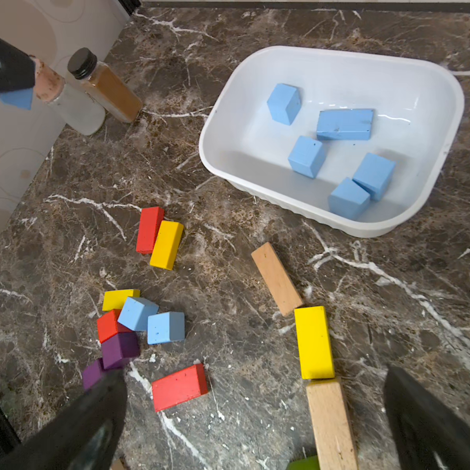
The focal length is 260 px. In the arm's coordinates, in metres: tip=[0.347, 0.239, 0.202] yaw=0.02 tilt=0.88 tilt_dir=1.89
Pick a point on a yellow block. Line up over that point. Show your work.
Yellow block: at (316, 361)
Where the gripper would land: (317, 357)
Error right in the image ≈ -0.001 m
Error up in the image ≈ -0.003 m
Image right, in the arm's axes = (cos(yaw), sin(yaw)) = (cos(0.02), sin(0.02)) = (1.000, 0.020)
Image up, in the arm's axes = (-sin(yaw), cos(yaw)) = (-0.020, 1.000)
Move = error right × image right + error up × image up = -0.001 × (1.000, 0.020) + (-0.003) × (-0.020, 1.000) = (-0.001, -0.003) m
New position = tip + move = (0.347, 0.239) + (-0.001, -0.003) = (0.346, 0.236) m
Distance to move = √((-0.001)² + (-0.003)²) = 0.003 m
Lined up before moving (within 0.02 m)? 0.003 < 0.02, so yes
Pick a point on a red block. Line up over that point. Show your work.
Red block: at (183, 385)
Where the gripper would land: (317, 357)
Error right in the image ≈ -0.146 m
Error up in the image ≈ -0.030 m
Image right, in the arm's axes = (cos(yaw), sin(yaw)) = (cos(0.02), sin(0.02)) = (1.000, 0.020)
Image up, in the arm's axes = (-sin(yaw), cos(yaw)) = (-0.020, 1.000)
Move = error right × image right + error up × image up = -0.146 × (1.000, 0.020) + (-0.030) × (-0.020, 1.000) = (-0.145, -0.033) m
New position = tip + move = (0.347, 0.239) + (-0.145, -0.033) = (0.202, 0.206) m
Distance to move = √((-0.145)² + (-0.033)²) = 0.149 m
Lined up before moving (within 0.02 m)? 0.149 ≥ 0.02, so no
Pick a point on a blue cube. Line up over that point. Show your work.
Blue cube: at (285, 103)
Where the gripper would land: (317, 357)
Error right in the image ≈ -0.015 m
Error up in the image ≈ 0.268 m
Image right, in the arm's axes = (cos(yaw), sin(yaw)) = (cos(0.02), sin(0.02)) = (1.000, 0.020)
Image up, in the arm's axes = (-sin(yaw), cos(yaw)) = (-0.020, 1.000)
Move = error right × image right + error up × image up = -0.015 × (1.000, 0.020) + 0.268 × (-0.020, 1.000) = (-0.020, 0.268) m
New position = tip + move = (0.347, 0.239) + (-0.020, 0.268) = (0.327, 0.507) m
Distance to move = √((-0.020)² + 0.268²) = 0.269 m
Lined up before moving (within 0.02 m)? 0.269 ≥ 0.02, so no
